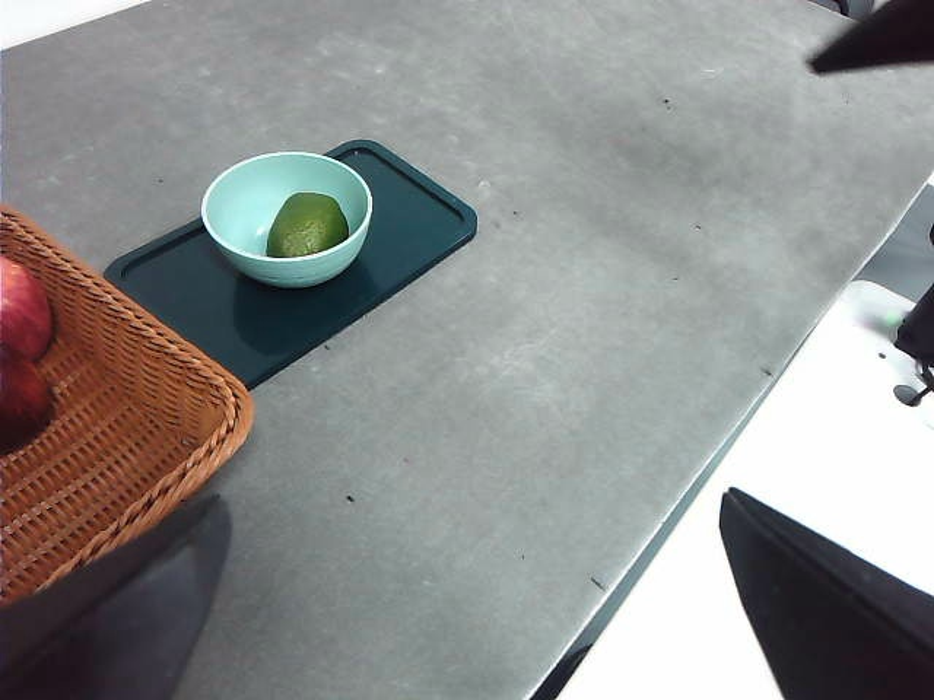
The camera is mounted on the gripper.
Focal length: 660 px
How far is the avocado at pixel 308,222 from the end effector fingertips?
a) 453.0 cm b) 93.6 cm c) 206.0 cm d) 42.6 cm
d
